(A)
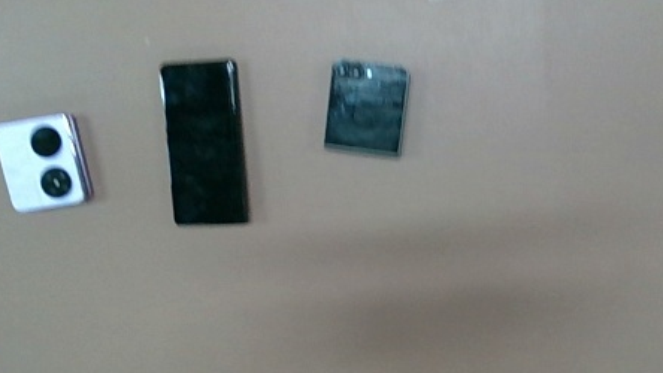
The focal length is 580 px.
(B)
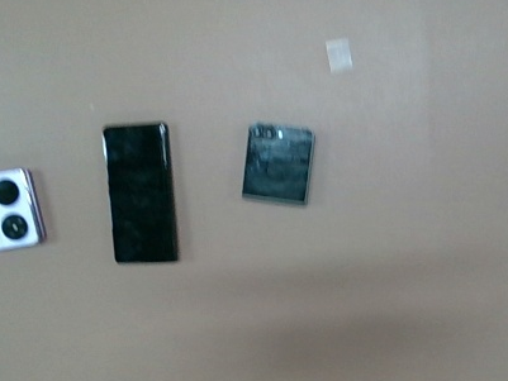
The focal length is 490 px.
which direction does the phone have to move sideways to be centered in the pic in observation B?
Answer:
Right
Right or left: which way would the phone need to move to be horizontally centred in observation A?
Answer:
Right
